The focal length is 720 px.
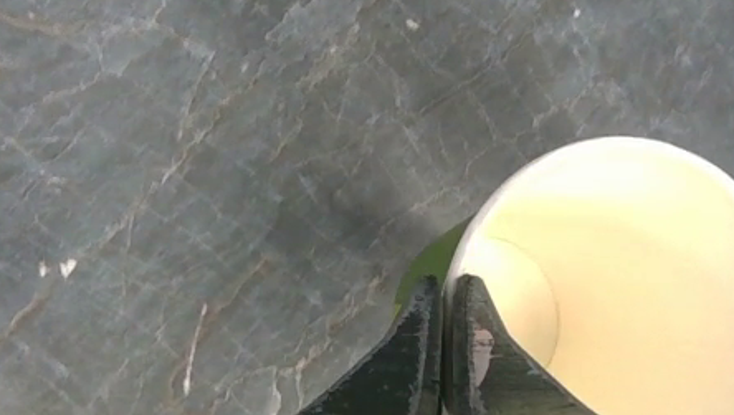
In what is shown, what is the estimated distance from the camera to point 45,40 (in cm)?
27.3

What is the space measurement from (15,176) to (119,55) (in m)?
0.06

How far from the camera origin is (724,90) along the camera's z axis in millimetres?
335

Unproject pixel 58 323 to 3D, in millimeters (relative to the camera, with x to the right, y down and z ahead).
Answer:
(-108, 41, 268)

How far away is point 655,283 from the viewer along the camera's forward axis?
0.19 metres

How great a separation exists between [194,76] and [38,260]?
0.09 metres

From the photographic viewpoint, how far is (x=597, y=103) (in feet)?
1.05

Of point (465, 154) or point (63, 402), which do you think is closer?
point (63, 402)

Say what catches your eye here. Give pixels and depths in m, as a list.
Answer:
- table (78, 106): 0.274 m
- cup (650, 286): 0.189 m

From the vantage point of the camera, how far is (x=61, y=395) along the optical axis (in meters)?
0.27

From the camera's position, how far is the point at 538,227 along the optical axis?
19.9 centimetres

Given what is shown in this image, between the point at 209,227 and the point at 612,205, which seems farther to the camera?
the point at 209,227

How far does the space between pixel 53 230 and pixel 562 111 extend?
21.1 cm

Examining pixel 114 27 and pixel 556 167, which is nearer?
pixel 556 167

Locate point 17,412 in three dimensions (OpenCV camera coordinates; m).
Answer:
(-0.120, 0.071, 0.264)

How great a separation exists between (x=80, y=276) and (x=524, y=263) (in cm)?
16.1

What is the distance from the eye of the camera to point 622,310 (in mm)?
198

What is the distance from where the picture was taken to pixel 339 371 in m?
0.29
